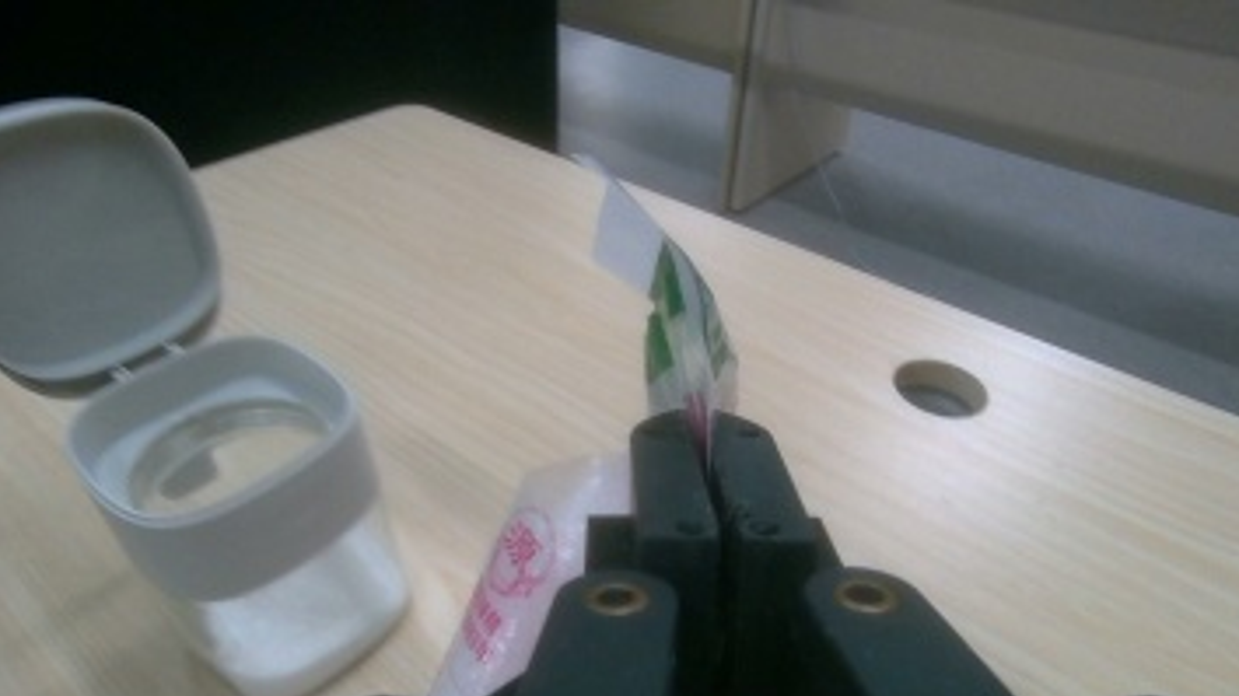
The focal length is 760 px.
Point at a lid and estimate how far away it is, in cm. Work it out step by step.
Pixel: (43, 201)
Edges: (1, 111), (110, 365)
Apparent span = √((110 - 1)² + (365 - 111)²) = 276 px
Real span ≈ 7.7 cm
Distance = focal length · real span / apparent span = 760 · 7.7 / 276 = 21.2 cm
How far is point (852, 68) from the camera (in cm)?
167.9
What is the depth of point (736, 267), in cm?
51.3
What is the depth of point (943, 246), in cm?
197.4
